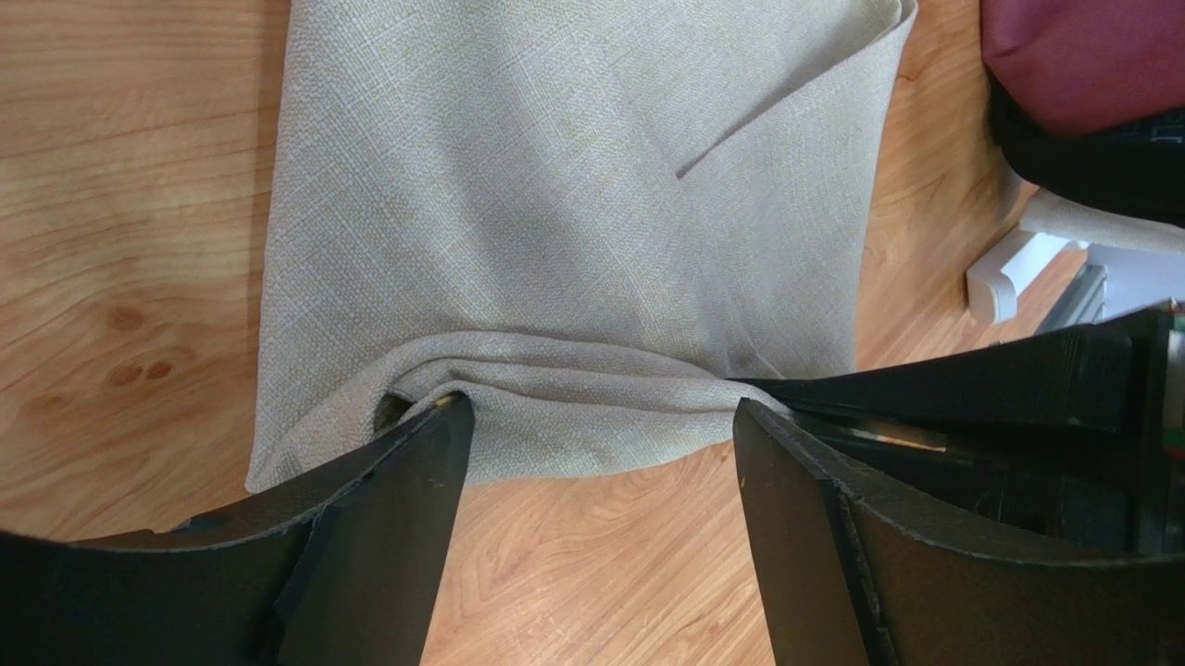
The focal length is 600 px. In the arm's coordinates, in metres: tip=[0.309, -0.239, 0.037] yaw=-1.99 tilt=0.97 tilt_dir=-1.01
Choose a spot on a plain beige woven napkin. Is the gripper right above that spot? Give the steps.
Plain beige woven napkin: at (574, 188)
Spot straight below the gripper: (542, 397)
Error right in the image: about 0.012 m
Error up in the image: about 0.059 m
Image right, in the arm's axes = (cos(yaw), sin(yaw)) = (cos(-1.99), sin(-1.99)) = (-0.407, -0.913)
Image up, in the arm's axes = (-sin(yaw), cos(yaw)) = (0.913, -0.407)
Move = error right * image right + error up * image up = 0.012 * (-0.407, -0.913) + 0.059 * (0.913, -0.407) = (0.049, -0.035) m
New position = tip + move = (0.309, -0.239) + (0.049, -0.035) = (0.358, -0.274) m
Distance to move = sqrt(0.049^2 + (-0.035)^2) = 0.060 m
Lined up (within 0.02 m)? 0.060 >= 0.02, so no
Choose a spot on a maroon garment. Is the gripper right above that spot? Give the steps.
Maroon garment: at (1084, 56)
Spot straight below the gripper: (542, 397)
Error right in the image: about 0.320 m
Error up in the image: about 0.151 m
Image right, in the arm's axes = (cos(yaw), sin(yaw)) = (cos(-1.99), sin(-1.99)) = (-0.407, -0.913)
Image up, in the arm's axes = (-sin(yaw), cos(yaw)) = (0.913, -0.407)
Move = error right * image right + error up * image up = 0.320 * (-0.407, -0.913) + 0.151 * (0.913, -0.407) = (0.008, -0.354) m
New position = tip + move = (0.309, -0.239) + (0.008, -0.354) = (0.317, -0.593) m
Distance to move = sqrt(0.008^2 + (-0.354)^2) = 0.354 m
Lined up (within 0.02 m)? 0.354 >= 0.02, so no
